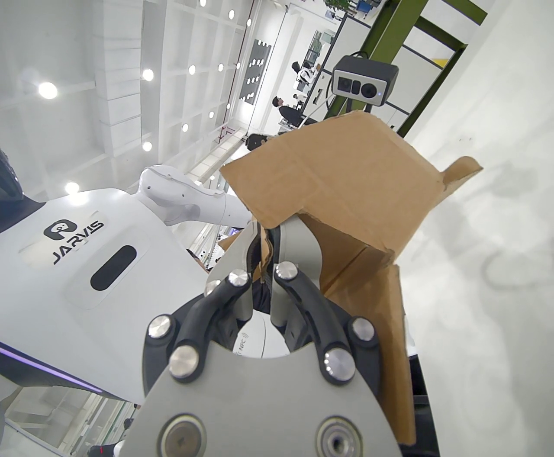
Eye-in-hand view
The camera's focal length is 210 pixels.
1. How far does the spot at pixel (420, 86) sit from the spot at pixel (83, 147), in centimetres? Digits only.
437.5
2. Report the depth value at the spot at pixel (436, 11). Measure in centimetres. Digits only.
168.0
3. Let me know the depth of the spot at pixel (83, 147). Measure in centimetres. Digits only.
309.2
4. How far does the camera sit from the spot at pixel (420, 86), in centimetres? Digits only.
163.5
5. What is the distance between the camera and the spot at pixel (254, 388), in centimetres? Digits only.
5.3
